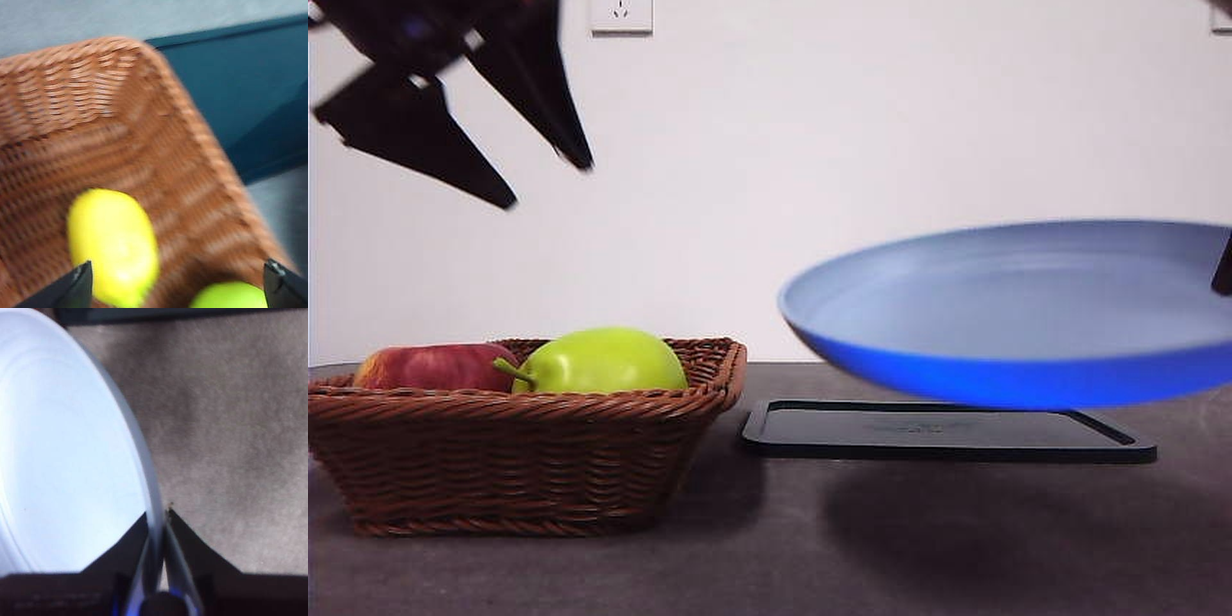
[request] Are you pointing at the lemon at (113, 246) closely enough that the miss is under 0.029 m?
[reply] no
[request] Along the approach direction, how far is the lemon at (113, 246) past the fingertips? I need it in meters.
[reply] 0.096
